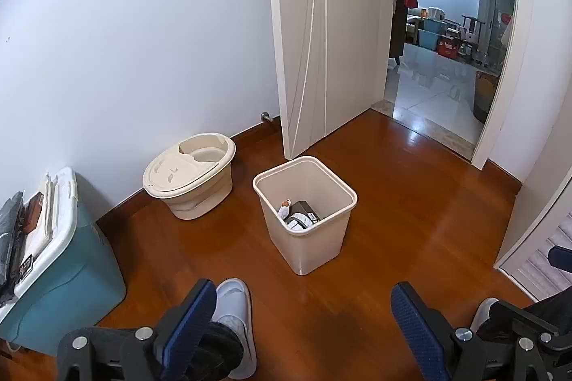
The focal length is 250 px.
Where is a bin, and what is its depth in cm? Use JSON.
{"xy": [304, 178], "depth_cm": 75.9}
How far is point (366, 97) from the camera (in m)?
1.352
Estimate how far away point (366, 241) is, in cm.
81.8
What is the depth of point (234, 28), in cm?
77.8
